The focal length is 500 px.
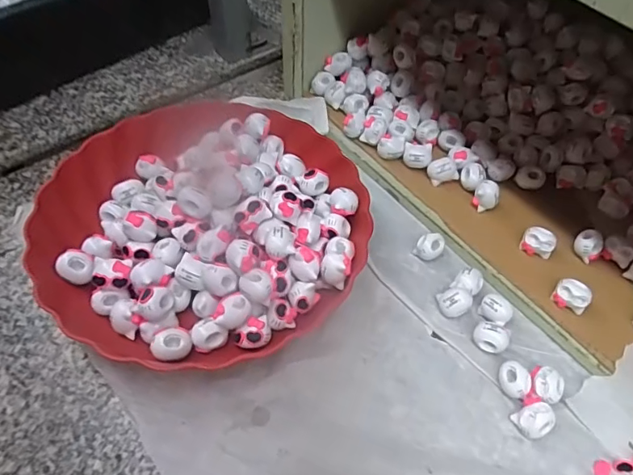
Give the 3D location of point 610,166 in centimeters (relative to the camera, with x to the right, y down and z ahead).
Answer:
(28.3, -6.9, 46.0)

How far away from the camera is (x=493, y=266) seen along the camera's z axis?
40.4 centimetres

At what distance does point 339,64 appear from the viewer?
505 mm

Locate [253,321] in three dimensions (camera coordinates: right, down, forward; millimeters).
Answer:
(-44, 59, 353)

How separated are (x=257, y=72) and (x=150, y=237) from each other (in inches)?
10.67

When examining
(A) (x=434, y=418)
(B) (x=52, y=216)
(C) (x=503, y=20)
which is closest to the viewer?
(A) (x=434, y=418)

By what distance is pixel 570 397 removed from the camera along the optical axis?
349 millimetres

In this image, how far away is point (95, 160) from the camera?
42.2 centimetres

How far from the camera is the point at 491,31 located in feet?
1.635

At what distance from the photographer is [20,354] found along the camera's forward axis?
36.7 cm

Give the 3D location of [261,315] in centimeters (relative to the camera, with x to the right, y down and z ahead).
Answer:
(-4.0, 5.7, 36.5)

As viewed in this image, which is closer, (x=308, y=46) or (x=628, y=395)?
(x=628, y=395)

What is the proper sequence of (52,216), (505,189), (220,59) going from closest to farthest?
1. (52,216)
2. (505,189)
3. (220,59)

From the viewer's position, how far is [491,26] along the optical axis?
497 millimetres

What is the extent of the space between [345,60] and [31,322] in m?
0.361

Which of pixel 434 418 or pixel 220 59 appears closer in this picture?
pixel 434 418

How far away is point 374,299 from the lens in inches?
15.56

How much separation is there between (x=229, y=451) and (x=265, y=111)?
0.924 ft

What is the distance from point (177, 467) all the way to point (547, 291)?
29.8 cm

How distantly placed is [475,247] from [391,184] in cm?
9.9

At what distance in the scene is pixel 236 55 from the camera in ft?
1.841

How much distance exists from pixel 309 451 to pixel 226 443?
5.4cm
